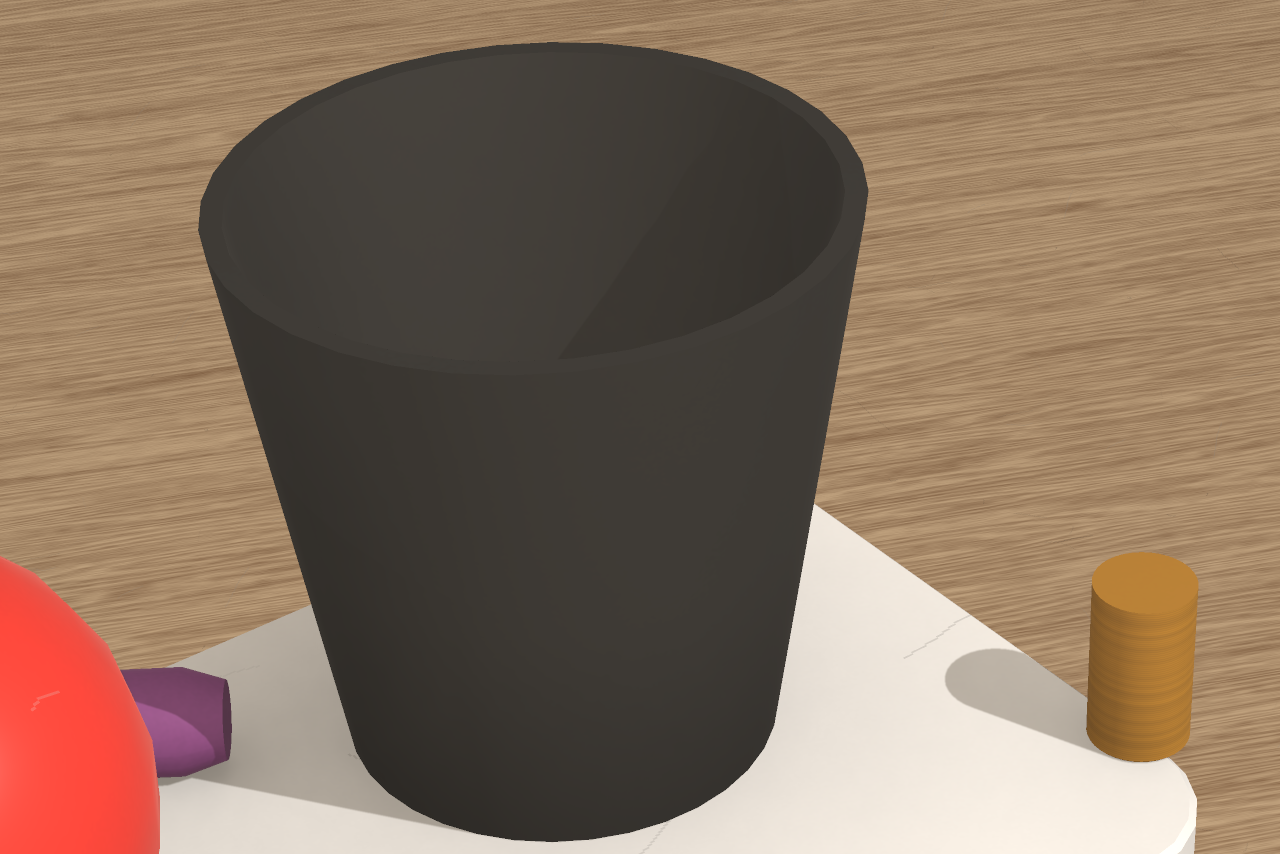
Measured from the camera, the closer of the cap at (1141, 656) and pixel (296, 595) is the cap at (1141, 656).
Of pixel (91, 726) and pixel (510, 38), the one sitting further away is pixel (510, 38).
Along the camera's viewing axis, the cup at (557, 504) is 451 mm out.
Of the pair pixel (959, 690) and pixel (353, 53), the one farther out is pixel (353, 53).
The distance between the camera and pixel (359, 850) comes out to 493 mm.
Measured from the camera, pixel (373, 109) is 502 mm away.
